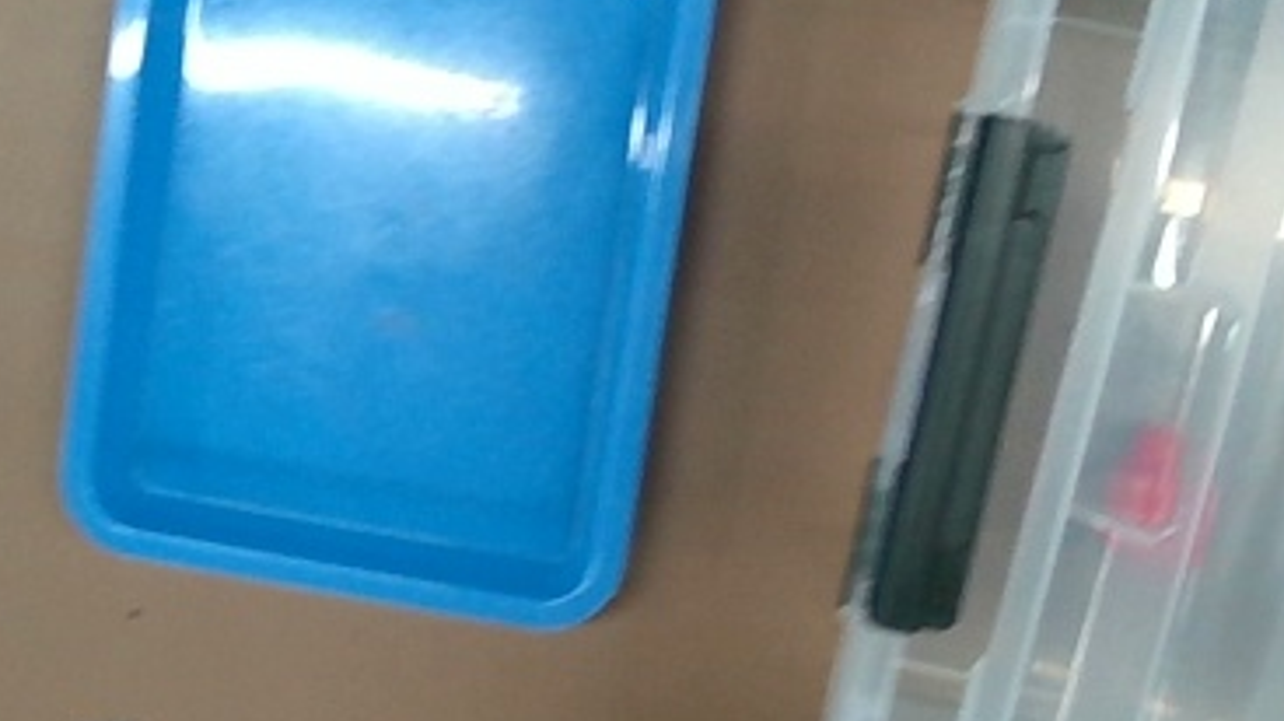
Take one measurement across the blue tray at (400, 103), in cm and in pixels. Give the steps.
Physical size ≈ 26.4 cm
Opposite edges: (99, 182), (669, 273)
Size in pixels = sqrt((669 - 99)^2 + (273 - 182)^2) = 577 px
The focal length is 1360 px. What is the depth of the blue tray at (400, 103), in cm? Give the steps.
Depth = focal length * physical size / size in pixels = 1360 * 26.4 / 577 = 62.2 cm
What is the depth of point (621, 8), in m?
0.621
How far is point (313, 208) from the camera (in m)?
0.635
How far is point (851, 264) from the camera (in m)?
0.627
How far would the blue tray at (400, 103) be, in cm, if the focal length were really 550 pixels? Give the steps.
Depth = focal length * physical size / size in pixels = 550 * 26.4 / 577 = 25.2 cm
